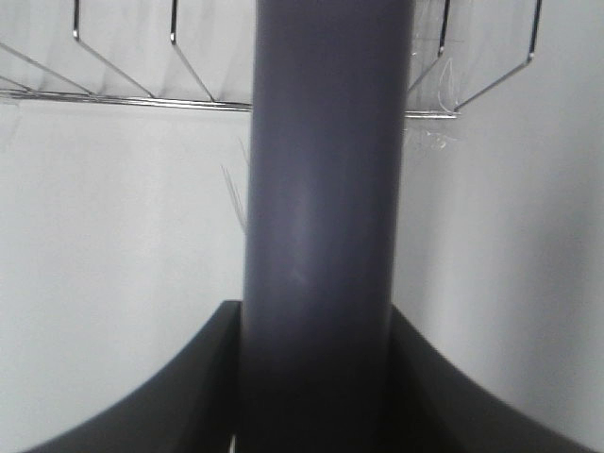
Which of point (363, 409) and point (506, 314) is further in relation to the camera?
point (506, 314)

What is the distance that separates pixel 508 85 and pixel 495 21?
39mm

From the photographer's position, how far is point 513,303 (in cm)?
30.5

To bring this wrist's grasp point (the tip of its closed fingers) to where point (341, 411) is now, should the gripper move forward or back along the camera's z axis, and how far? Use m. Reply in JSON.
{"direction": "back", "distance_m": 0.033}

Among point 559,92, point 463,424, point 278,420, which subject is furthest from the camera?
point 559,92

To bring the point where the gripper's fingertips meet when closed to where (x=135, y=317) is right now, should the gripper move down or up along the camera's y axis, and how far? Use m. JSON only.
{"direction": "down", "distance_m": 0.038}

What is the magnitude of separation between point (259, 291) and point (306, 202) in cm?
1.9

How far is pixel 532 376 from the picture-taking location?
1.015ft

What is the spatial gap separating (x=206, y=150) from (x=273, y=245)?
22.2cm

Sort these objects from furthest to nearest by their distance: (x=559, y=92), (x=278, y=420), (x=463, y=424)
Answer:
(x=559, y=92), (x=278, y=420), (x=463, y=424)

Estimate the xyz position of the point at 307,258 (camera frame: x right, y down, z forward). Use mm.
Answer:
(1, 9, 85)

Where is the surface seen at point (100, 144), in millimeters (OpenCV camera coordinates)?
(-126, -41, 297)

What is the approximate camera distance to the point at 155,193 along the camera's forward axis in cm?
30.0

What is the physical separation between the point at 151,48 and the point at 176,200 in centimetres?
9.4

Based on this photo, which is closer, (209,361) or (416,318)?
(209,361)

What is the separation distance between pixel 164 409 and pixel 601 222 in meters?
0.31

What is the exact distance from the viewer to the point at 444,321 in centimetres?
30.6

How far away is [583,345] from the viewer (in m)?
0.31

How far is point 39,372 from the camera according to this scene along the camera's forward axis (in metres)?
0.31

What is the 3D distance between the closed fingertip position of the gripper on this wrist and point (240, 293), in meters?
0.19

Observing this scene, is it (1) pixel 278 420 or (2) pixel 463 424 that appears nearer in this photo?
(2) pixel 463 424

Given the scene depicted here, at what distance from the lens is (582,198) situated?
29.8 centimetres

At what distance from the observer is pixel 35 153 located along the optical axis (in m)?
0.30

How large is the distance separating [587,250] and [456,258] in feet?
0.27

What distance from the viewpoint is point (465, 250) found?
30.2 centimetres

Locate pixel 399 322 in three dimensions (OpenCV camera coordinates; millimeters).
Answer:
(21, 25, 104)

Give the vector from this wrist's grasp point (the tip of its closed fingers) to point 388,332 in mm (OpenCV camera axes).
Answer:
(17, -6, -23)
